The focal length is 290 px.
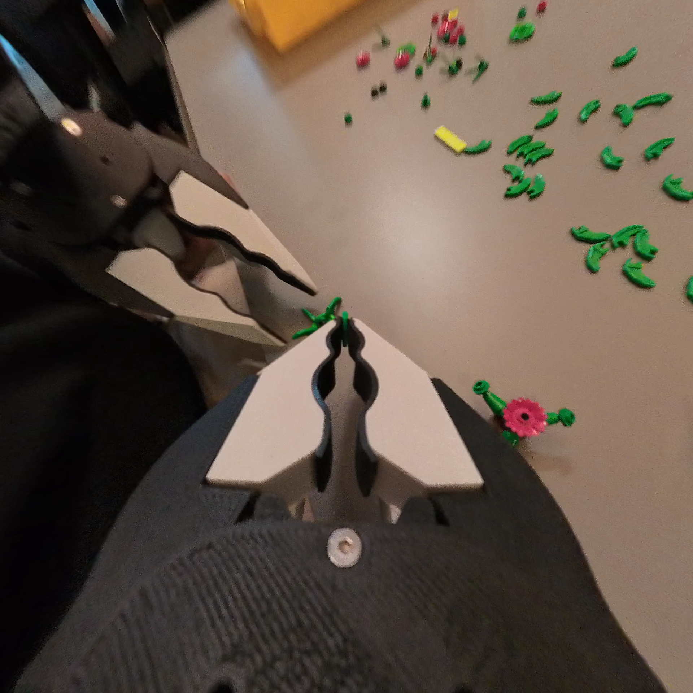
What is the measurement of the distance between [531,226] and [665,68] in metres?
0.15

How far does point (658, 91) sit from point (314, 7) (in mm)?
367

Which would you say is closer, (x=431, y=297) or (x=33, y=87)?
(x=431, y=297)

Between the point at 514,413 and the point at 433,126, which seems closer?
the point at 514,413

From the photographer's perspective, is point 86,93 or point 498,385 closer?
point 498,385

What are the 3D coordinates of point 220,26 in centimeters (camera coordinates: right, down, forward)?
(-19.4, -49.5, 44.9)

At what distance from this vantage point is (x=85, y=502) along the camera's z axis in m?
0.15

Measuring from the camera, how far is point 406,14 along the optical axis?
1.021 feet

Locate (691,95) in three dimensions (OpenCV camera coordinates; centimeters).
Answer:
(21.7, -15.8, 18.3)

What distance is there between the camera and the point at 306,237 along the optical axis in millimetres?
236

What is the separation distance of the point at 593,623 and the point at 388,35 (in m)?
0.46

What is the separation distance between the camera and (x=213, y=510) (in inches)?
2.31

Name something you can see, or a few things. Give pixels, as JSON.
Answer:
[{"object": "green stem", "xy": [344, 330]}]

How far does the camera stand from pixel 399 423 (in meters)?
0.08

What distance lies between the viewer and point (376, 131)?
258 millimetres

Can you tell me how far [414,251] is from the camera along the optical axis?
0.20 meters

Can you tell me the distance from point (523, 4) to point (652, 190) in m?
0.24

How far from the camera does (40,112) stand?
0.14 metres
